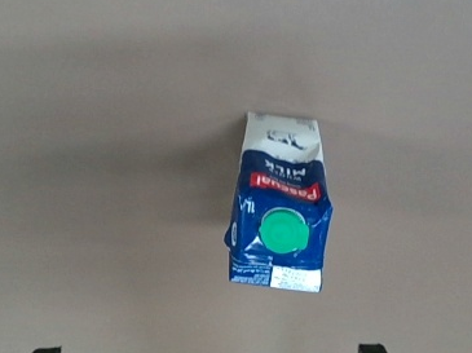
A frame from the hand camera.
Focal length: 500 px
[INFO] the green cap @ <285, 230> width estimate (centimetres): 3.4
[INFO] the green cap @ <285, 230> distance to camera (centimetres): 35.7
